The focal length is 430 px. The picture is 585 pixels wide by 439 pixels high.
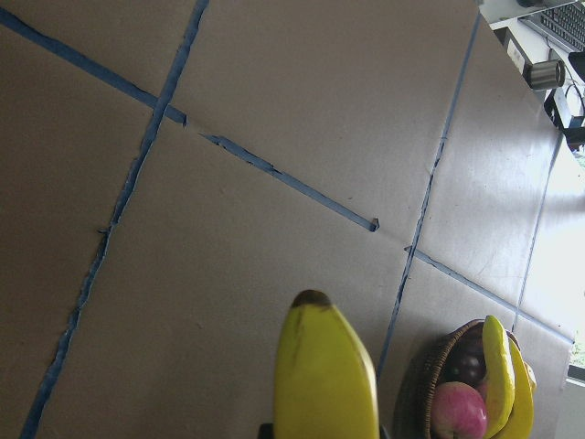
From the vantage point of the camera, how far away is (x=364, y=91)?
50.7 cm

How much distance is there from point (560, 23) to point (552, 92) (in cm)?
21.3

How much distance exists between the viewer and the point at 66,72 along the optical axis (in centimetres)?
30.3

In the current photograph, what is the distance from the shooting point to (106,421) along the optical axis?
1.112 feet

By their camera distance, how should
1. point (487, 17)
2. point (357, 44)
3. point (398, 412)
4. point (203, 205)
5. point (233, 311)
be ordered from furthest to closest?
point (487, 17)
point (398, 412)
point (357, 44)
point (233, 311)
point (203, 205)

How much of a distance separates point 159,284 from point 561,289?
989 mm

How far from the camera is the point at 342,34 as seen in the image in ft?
1.567

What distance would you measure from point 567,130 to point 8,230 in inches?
47.00

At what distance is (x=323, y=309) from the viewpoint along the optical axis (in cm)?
13.3

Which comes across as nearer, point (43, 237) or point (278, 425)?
point (278, 425)

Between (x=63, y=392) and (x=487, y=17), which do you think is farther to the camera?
(x=487, y=17)

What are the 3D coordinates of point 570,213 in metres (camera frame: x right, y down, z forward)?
(0.655, -0.020, 0.999)

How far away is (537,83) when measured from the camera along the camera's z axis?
0.872 meters

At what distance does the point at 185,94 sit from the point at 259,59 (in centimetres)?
8.8

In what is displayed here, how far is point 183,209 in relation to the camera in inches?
14.52

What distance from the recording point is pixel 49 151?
0.985ft

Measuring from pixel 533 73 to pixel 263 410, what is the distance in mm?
841

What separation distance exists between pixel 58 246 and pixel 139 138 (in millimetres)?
102

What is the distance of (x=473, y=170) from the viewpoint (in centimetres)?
68.6

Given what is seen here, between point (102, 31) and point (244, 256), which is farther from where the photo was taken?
point (244, 256)

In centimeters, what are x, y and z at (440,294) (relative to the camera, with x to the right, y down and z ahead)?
(22.5, 11.0, 64.9)

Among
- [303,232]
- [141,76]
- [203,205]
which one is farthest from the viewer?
[303,232]

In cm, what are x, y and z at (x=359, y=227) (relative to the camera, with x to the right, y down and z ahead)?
(8.1, 0.7, 51.9)
